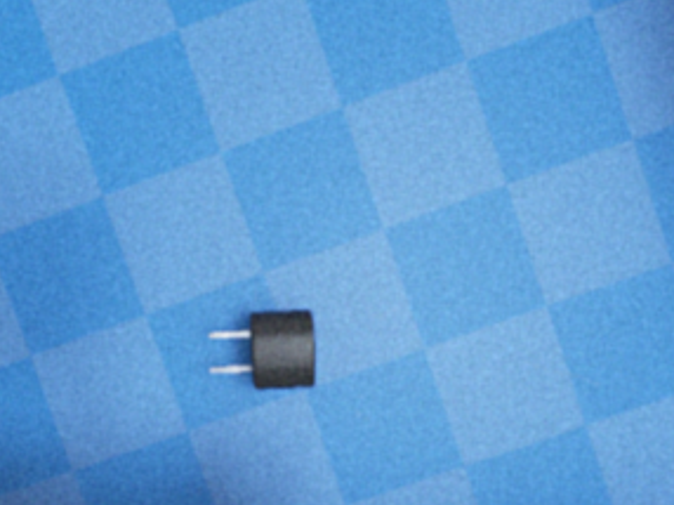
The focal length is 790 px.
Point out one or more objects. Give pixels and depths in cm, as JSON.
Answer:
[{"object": "plug", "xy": [279, 350], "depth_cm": 27.6}]

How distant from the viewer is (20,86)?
0.296 metres

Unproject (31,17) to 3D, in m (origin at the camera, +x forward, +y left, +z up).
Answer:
(0.298, 0.115, 0.089)

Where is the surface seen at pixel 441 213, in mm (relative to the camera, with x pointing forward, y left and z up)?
(314, -38, 13)

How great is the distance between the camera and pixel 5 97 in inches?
11.63

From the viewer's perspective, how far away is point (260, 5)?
309mm

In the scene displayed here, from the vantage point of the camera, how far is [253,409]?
0.989 feet

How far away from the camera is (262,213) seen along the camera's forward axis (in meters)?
0.305

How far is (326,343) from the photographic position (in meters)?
0.306

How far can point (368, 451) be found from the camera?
30.6cm

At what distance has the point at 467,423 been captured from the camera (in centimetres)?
31.1
